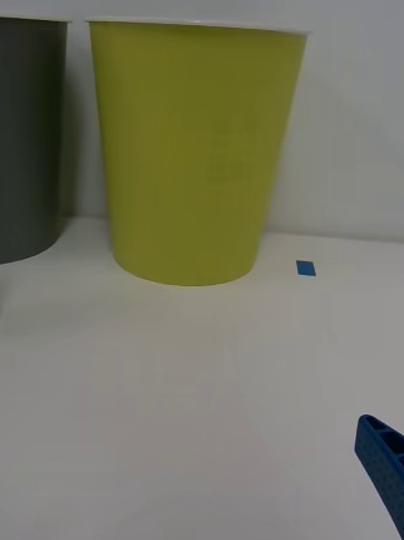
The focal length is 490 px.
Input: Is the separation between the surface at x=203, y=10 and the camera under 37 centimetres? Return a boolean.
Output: false
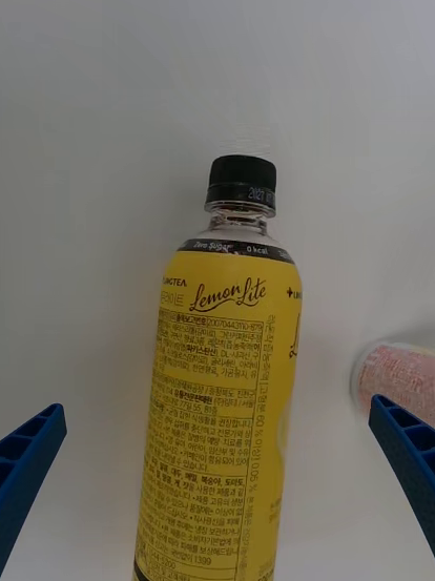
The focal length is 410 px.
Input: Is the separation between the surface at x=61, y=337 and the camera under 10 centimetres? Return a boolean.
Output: false
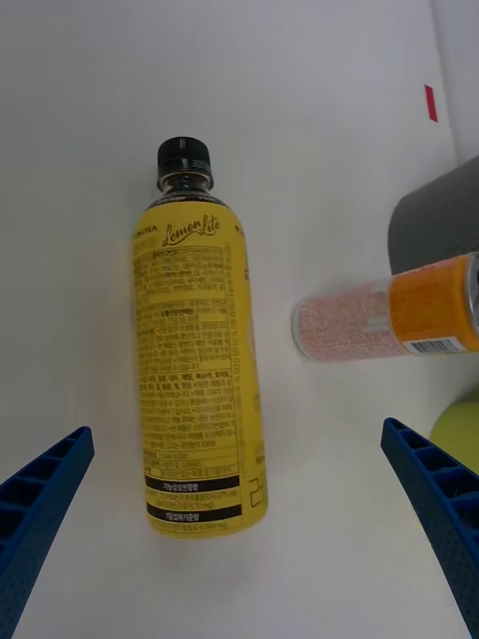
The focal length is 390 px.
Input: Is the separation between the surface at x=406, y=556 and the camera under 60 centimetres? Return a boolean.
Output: true
